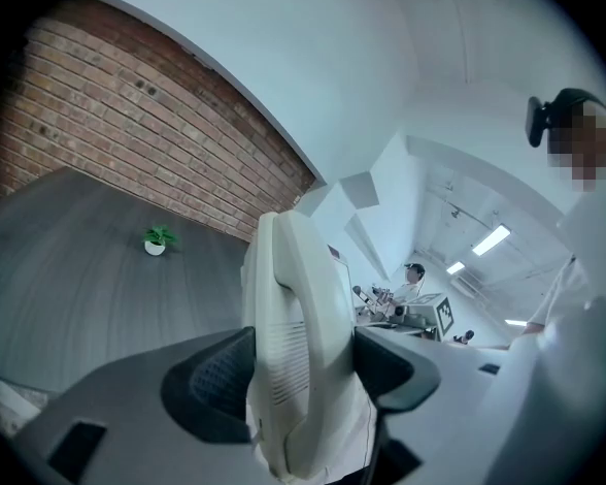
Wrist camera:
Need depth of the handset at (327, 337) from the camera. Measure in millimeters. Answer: About 71 mm
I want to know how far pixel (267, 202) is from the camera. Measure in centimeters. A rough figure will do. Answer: About 100 cm
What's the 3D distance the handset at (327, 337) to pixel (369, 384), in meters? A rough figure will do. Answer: About 0.04 m
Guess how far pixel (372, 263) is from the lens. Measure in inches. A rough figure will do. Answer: About 119 in
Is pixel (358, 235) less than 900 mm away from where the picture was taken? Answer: No
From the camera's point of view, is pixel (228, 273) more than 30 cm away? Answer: Yes
